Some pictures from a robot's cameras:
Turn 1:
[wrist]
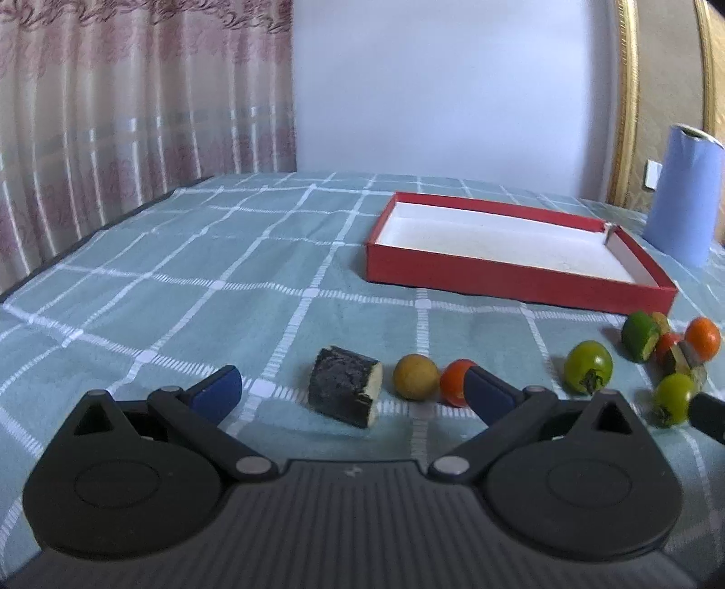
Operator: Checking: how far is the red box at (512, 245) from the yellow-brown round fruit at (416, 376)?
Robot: about 0.257 metres
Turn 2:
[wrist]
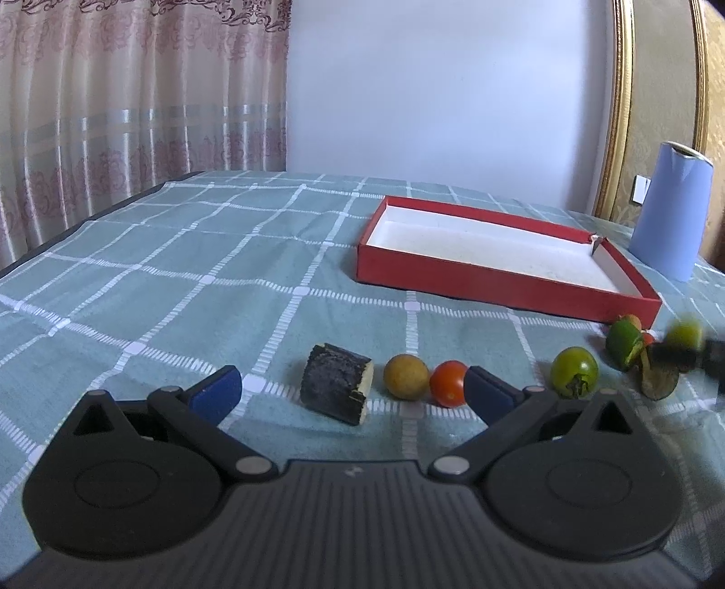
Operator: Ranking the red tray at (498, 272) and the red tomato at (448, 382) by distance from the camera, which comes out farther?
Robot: the red tray
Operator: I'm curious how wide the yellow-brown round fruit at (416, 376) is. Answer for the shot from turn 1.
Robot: about 0.025 metres
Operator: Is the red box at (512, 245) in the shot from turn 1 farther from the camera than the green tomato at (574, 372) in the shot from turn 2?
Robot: yes
